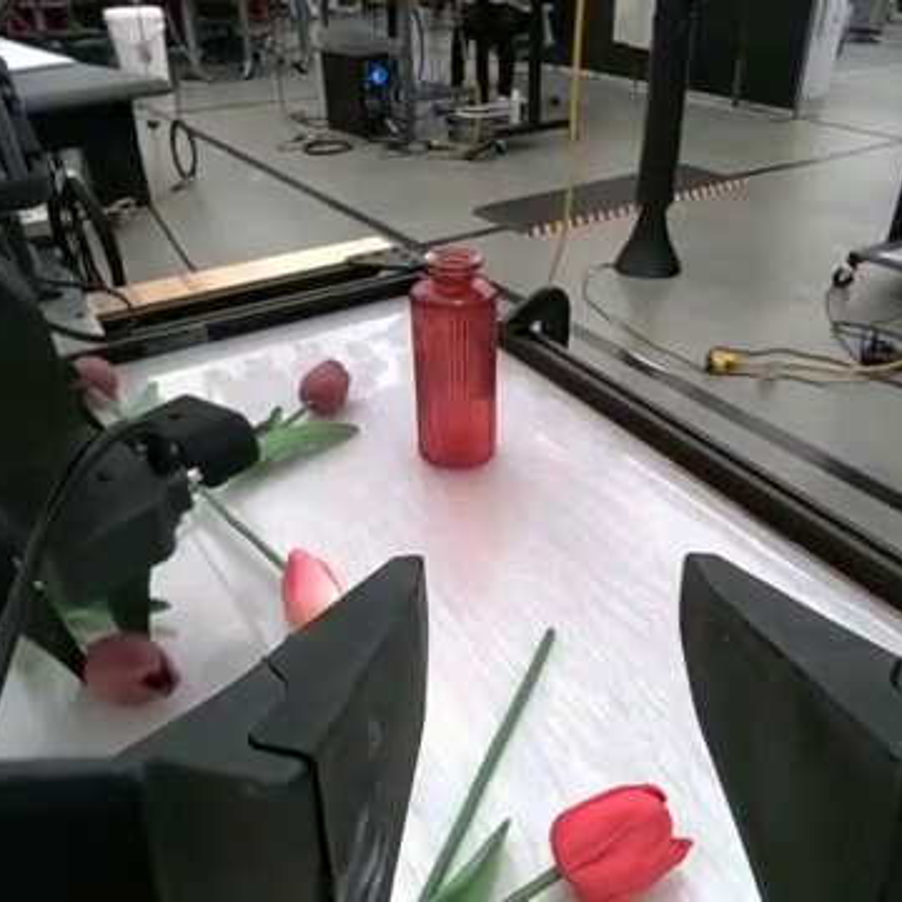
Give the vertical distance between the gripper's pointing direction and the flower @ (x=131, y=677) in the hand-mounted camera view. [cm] 15.9 centimeters down
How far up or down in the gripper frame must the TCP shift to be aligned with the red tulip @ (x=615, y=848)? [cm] 17.2 centimeters down
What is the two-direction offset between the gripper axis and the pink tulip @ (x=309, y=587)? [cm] 9.0 centimeters to the left and 13.5 centimeters down
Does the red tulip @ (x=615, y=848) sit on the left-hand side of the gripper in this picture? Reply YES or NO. NO
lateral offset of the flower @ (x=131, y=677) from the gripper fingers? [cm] 16.3 centimeters to the left
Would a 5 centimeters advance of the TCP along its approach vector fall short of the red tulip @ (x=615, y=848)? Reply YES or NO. YES
